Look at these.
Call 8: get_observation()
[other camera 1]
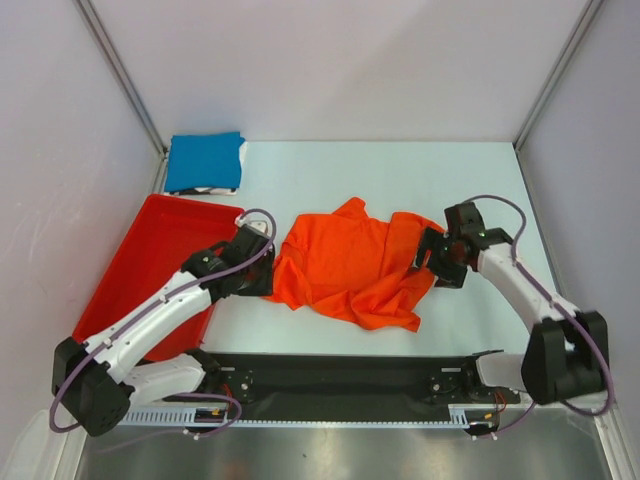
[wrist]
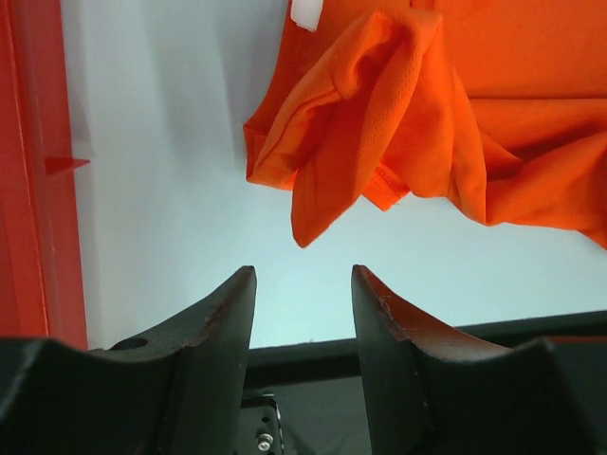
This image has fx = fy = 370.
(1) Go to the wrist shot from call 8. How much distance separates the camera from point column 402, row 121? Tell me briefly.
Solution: Around 0.189 m.
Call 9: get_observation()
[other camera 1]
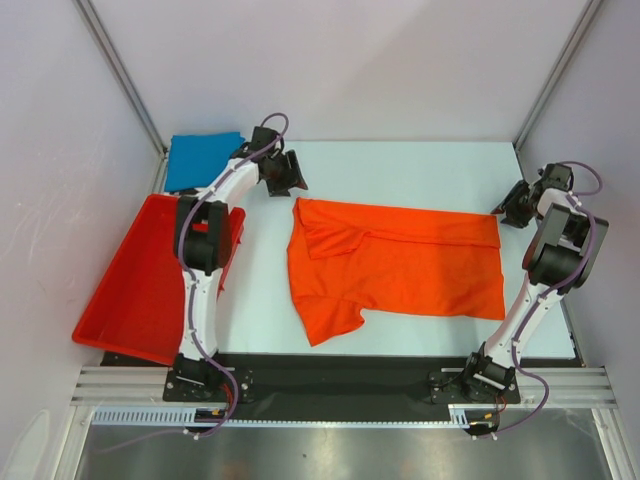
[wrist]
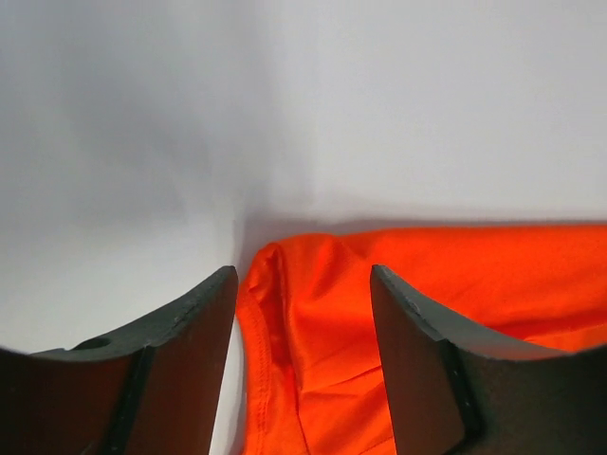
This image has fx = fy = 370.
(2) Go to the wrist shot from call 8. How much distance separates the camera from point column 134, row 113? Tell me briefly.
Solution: Depth: 0.221 m.
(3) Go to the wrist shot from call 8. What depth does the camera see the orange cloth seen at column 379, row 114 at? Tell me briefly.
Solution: Approximately 0.132 m.
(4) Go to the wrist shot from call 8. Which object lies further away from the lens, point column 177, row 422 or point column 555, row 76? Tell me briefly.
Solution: Probably point column 555, row 76.
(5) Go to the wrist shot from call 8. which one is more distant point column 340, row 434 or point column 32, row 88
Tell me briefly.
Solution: Point column 340, row 434 is the more distant one.
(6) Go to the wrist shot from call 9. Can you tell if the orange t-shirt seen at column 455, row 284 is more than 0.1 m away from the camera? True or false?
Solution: true
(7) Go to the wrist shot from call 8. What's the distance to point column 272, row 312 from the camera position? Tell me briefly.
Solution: Point column 272, row 312 sits about 0.279 m away.
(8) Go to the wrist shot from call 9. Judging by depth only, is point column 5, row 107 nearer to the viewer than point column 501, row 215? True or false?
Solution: true
